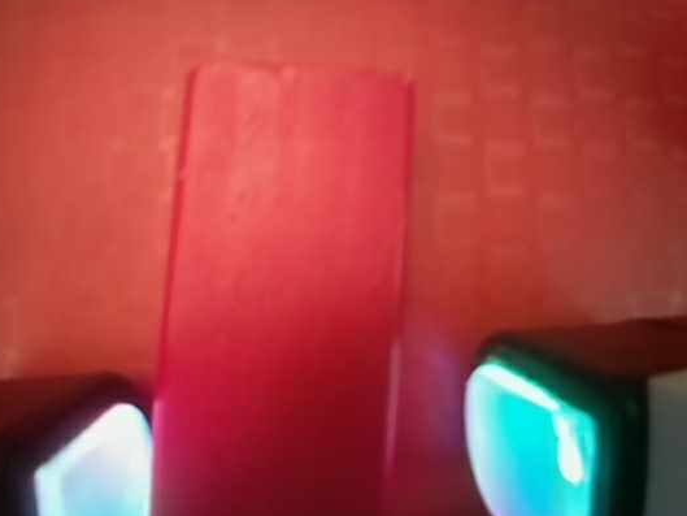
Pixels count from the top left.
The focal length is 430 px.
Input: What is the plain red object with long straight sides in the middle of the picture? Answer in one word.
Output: Block
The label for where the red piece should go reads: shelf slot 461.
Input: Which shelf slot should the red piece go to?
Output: Shelf slot 461
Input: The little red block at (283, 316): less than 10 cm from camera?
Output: yes
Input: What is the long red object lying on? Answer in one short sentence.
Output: It is lying on an orange-red surface with a faint pattern of squares.
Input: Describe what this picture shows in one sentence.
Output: A red rectangular block lies on an orange-red surface with a faint pattern of squares, with a gripper finger on either side of its lower end.
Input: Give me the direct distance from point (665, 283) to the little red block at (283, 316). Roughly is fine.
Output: ~6 cm
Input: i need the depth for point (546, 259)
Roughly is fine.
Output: ~7 cm
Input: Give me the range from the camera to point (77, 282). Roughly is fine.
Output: ~6 cm
